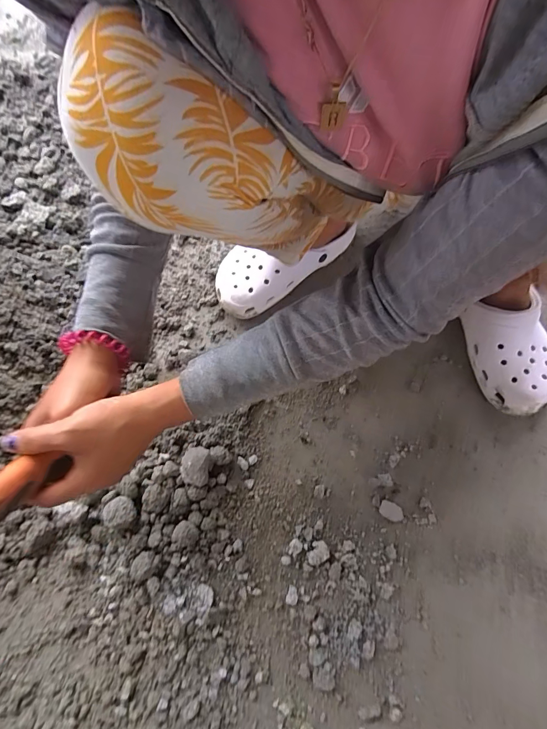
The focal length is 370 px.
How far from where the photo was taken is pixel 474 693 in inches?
15.59

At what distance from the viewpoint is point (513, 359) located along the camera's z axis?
18.38 inches

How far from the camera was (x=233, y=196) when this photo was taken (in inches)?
9.03

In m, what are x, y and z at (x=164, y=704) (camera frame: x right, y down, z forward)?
(-0.114, 0.355, 0.386)

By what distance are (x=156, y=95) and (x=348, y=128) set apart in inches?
4.16

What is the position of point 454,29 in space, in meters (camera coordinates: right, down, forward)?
(0.074, -0.137, 0.151)

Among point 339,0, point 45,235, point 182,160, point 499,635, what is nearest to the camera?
point 339,0

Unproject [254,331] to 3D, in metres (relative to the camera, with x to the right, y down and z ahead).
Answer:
(-0.016, -0.029, 0.319)

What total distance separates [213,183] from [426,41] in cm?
12.2

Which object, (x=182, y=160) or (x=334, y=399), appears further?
(x=334, y=399)

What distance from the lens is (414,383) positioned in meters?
0.508

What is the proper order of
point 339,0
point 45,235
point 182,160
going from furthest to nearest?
point 45,235, point 182,160, point 339,0

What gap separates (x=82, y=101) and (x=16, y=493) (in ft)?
0.852

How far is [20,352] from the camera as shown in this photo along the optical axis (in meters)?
0.485

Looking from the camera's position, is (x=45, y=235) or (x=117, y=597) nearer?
(x=117, y=597)

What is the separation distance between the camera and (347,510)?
46.2cm

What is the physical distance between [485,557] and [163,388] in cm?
42.5

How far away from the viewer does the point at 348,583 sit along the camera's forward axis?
430mm

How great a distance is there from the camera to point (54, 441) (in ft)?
0.892

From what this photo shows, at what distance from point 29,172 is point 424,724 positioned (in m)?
0.953

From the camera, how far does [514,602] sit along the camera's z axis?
0.423m

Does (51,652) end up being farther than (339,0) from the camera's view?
Yes

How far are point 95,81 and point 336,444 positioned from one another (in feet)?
1.407
